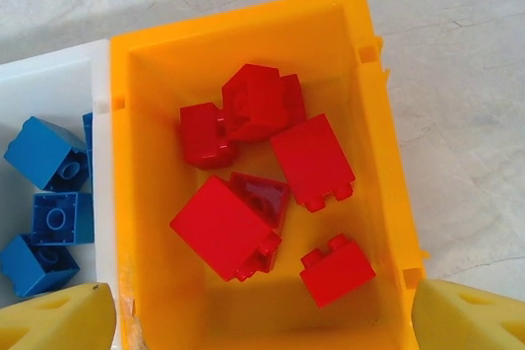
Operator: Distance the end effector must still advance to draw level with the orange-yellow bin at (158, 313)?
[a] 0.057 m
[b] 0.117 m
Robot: a
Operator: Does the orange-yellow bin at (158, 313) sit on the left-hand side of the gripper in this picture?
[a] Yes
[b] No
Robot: a
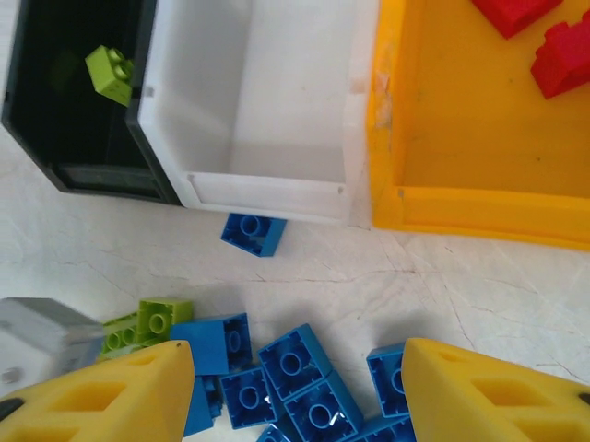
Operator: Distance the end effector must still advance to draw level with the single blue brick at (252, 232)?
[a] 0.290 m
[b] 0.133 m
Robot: b
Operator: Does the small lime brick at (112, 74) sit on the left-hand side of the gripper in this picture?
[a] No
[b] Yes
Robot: b
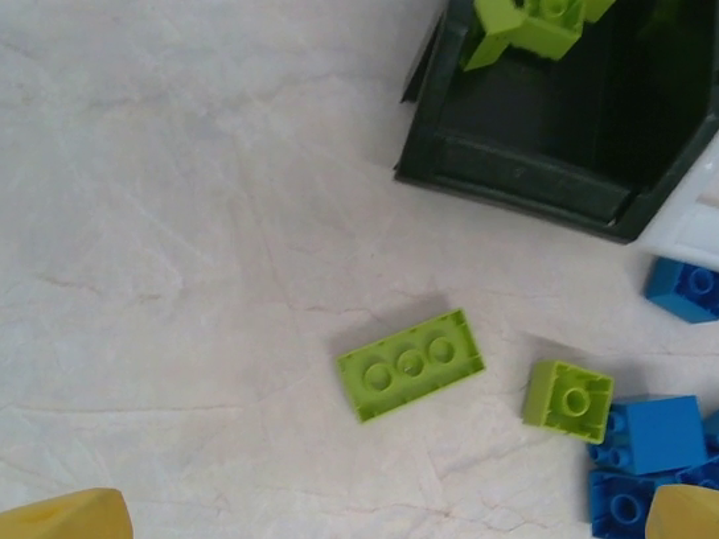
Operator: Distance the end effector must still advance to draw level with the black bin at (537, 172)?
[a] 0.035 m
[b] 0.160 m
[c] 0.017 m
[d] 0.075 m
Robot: b
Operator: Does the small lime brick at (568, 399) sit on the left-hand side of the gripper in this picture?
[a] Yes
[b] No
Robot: b
